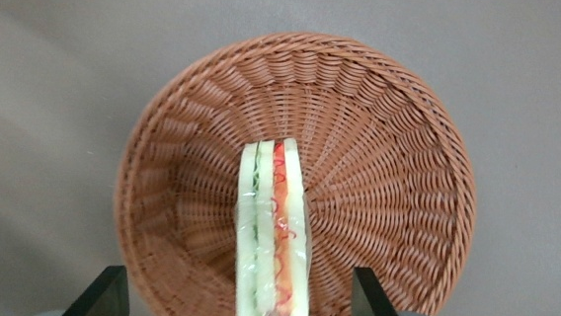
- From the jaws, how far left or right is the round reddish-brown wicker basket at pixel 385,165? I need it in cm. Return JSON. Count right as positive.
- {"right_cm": 11.7}
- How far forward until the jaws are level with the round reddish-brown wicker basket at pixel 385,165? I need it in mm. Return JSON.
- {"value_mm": 187}
